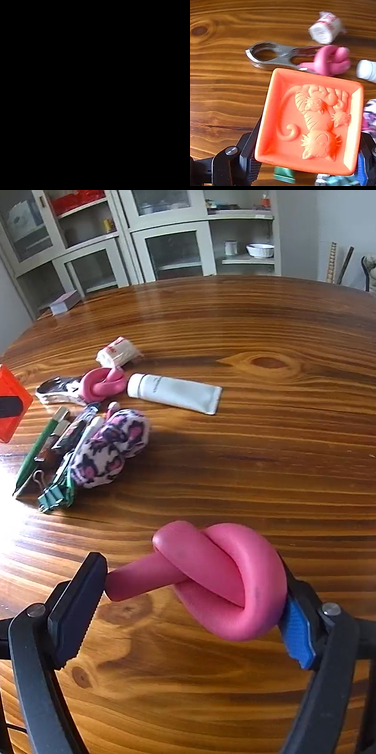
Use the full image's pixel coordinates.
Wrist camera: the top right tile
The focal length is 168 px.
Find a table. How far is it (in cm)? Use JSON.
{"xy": [222, 14], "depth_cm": 30.2}
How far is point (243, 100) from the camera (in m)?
0.22
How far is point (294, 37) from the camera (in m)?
0.28
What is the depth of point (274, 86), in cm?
8.9
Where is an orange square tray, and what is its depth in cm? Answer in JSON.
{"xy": [311, 120], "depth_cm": 8.4}
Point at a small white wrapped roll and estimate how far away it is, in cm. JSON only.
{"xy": [326, 28], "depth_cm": 25.0}
